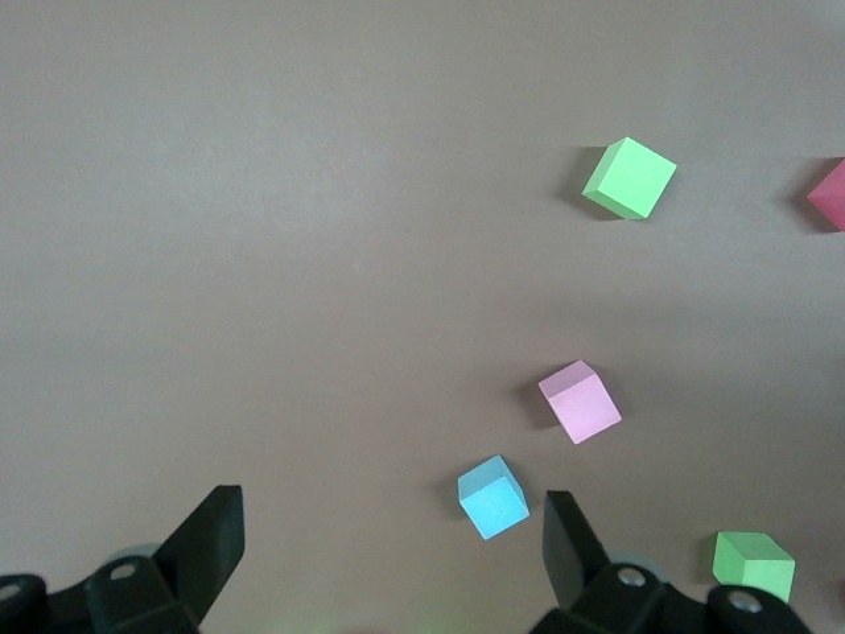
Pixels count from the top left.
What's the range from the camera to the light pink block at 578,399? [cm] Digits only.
56.5

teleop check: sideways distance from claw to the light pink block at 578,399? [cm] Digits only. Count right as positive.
17.8

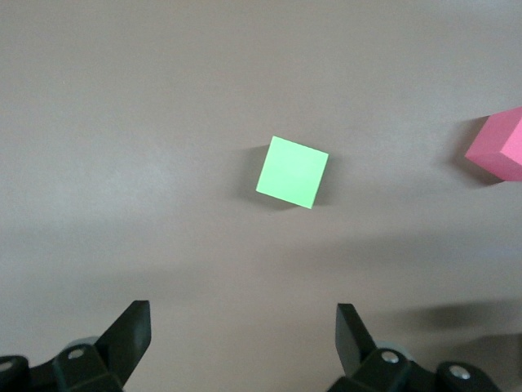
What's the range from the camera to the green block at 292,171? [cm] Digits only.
32.8

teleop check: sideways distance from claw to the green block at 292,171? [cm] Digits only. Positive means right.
4.0

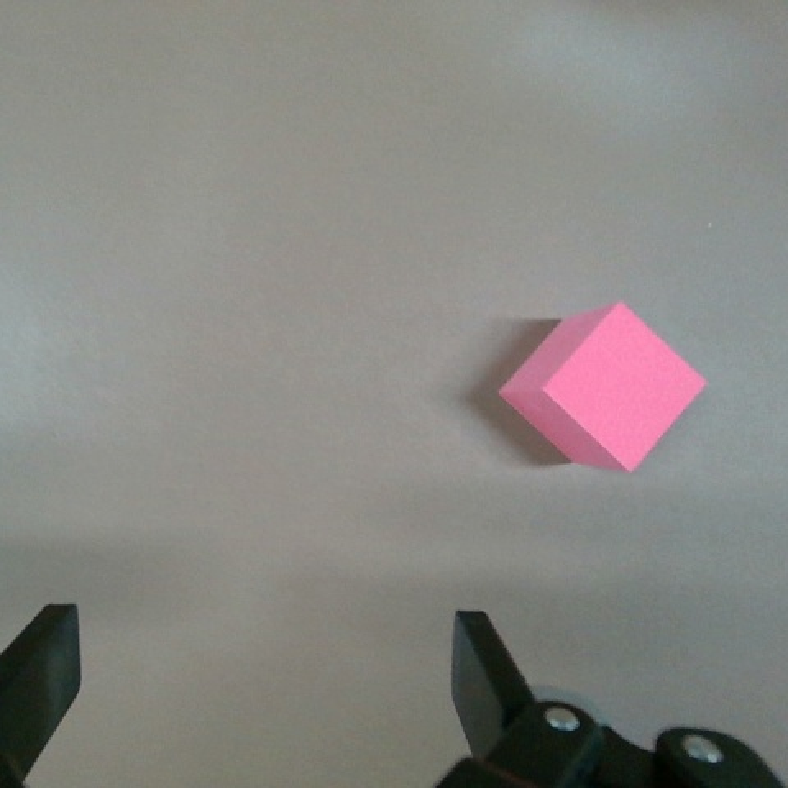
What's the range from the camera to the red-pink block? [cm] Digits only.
29.8

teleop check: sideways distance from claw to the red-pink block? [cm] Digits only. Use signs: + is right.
14.9

